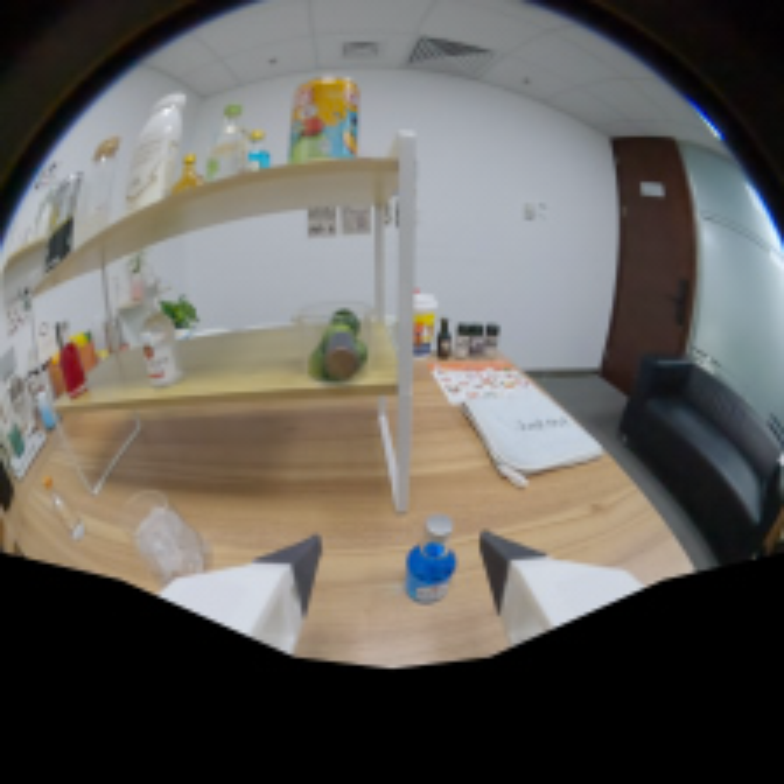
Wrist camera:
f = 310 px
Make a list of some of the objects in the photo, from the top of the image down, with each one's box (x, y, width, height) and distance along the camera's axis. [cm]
1. yellow snack canister: [413, 290, 25, 67], 65.4 cm
2. green potted plant: [161, 294, 39, 35], 119.2 cm
3. small clear bottle: [140, 301, 42, 84], 21.4 cm
4. clear plastic bag: [126, 490, 80, 98], 19.0 cm
5. blue bottle: [406, 514, 49, 88], 20.1 cm

